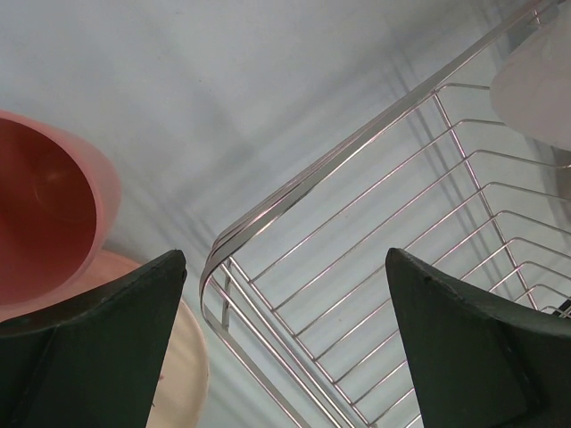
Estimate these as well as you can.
Give the pixel coordinates of the pink tumbler.
(x=45, y=214)
In this picture, how far from the camera is the point at (x=62, y=251)? I need it in centimeters.
18.8 cm
